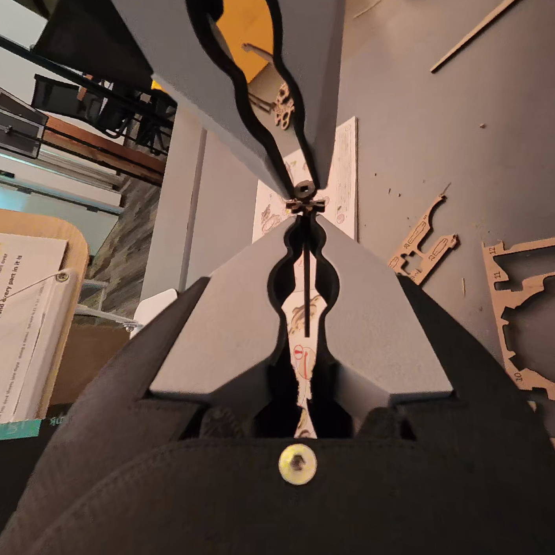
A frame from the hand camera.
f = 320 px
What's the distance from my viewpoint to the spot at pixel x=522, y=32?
6.6 inches.
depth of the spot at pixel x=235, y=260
4.1 inches.
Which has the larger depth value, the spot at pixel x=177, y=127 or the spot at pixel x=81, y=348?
The spot at pixel x=81, y=348.
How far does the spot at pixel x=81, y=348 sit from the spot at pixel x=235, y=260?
110.1 inches.
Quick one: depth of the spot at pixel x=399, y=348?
2.9 inches.
